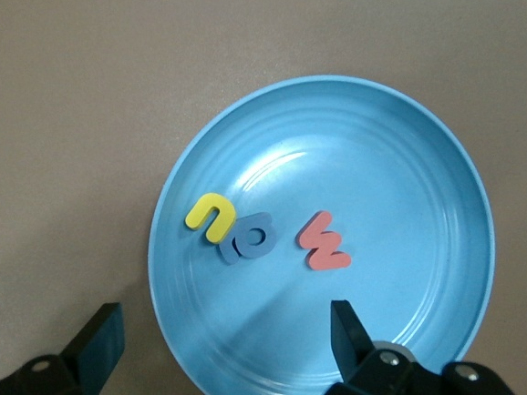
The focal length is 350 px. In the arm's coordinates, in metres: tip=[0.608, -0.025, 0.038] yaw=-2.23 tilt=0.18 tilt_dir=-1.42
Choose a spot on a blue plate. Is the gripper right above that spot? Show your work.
Blue plate: at (345, 146)
Going straight down, the gripper lands at: (223, 283)
Error right in the picture ≈ 0.074 m
Error up in the picture ≈ 0.079 m
Picture right, in the arm's axes = (cos(yaw), sin(yaw)) = (cos(-2.23), sin(-2.23)) = (-0.612, -0.790)
Picture up, in the arm's axes = (-sin(yaw), cos(yaw)) = (0.790, -0.612)
Move = error right × picture right + error up × picture up = 0.074 × (-0.612, -0.790) + 0.079 × (0.790, -0.612) = (0.017, -0.107) m
Target = tip + move = (0.608, -0.025) + (0.017, -0.107) = (0.625, -0.132) m
Distance to move = √(0.017² + (-0.107)²) = 0.108 m
Lined up (within 0.02 m)? 0.108 ≥ 0.02, so no
